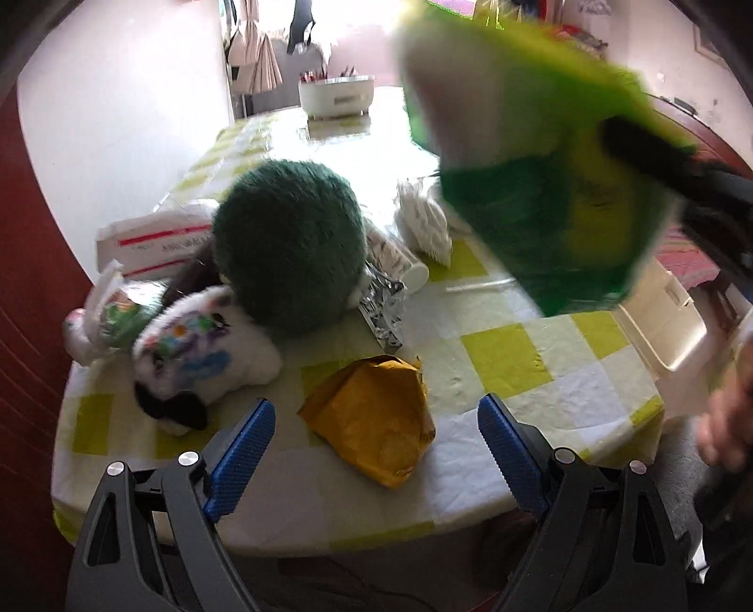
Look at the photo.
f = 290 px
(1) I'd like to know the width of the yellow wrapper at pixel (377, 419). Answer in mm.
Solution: 64 mm
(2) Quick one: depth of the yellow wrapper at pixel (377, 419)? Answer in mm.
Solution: 144 mm
